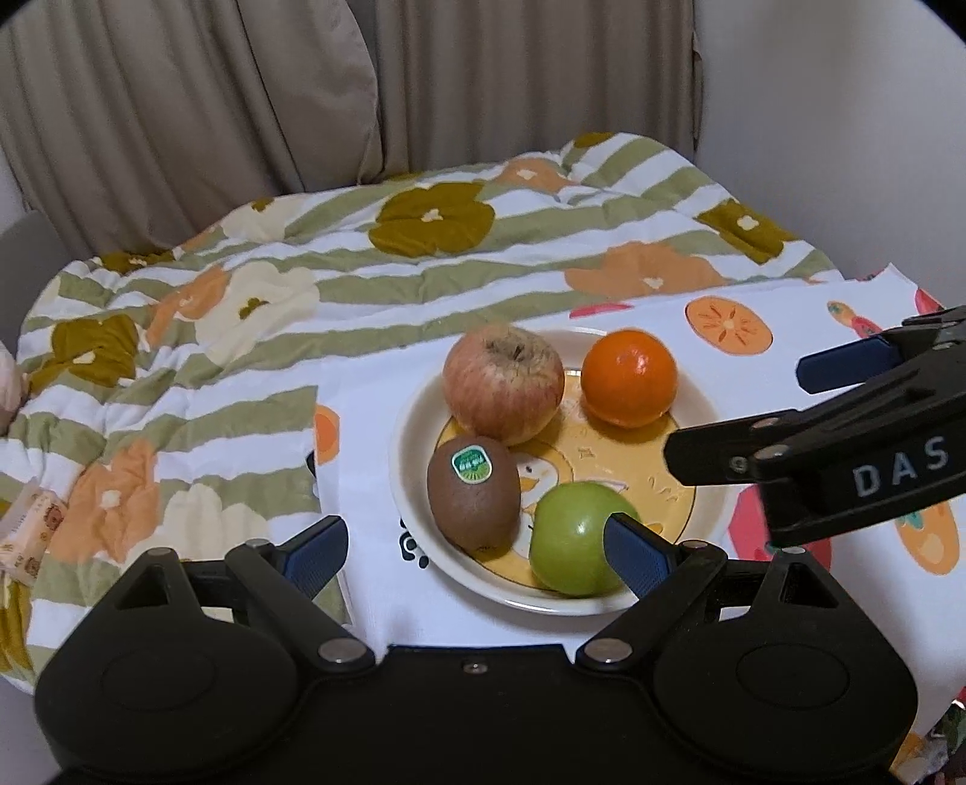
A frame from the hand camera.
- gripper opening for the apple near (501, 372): 7 centimetres
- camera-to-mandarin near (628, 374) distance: 25 centimetres
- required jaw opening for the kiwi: 5 centimetres
